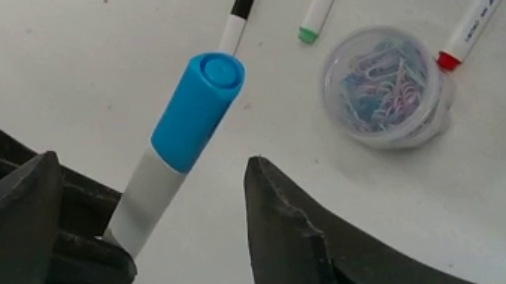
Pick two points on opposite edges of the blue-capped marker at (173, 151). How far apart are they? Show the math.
Actual size ≈ 1.1 cm
Opposite edges: (151, 140), (194, 162)
Size in the image = √((194 − 151)² + (162 − 140)²) = 48 px
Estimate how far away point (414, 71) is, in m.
0.293
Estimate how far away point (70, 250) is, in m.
0.167
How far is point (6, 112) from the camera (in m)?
0.613
